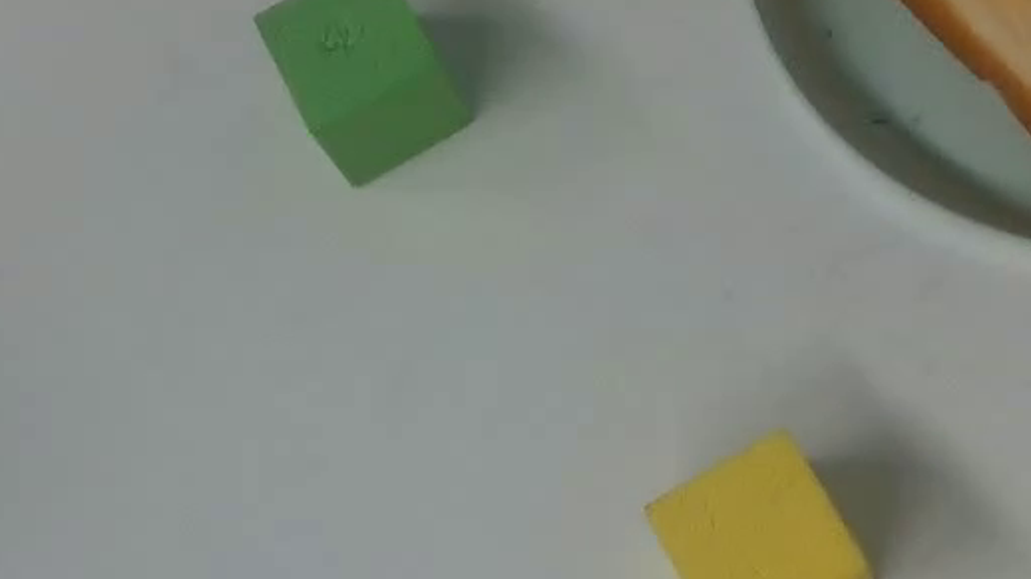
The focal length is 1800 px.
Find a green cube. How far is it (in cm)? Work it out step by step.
Position in the image: (349, 46)
Endpoints: (298, 107), (424, 35)
Size in the image = √((424 - 298)² + (107 - 35)²) = 145 px
Actual size ≈ 3.4 cm
Depth = focal length × actual size / size in the image = 1800 × 3.4 / 145 = 42.2 cm
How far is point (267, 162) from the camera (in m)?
0.462
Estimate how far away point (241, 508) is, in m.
0.440
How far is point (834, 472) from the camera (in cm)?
40.7
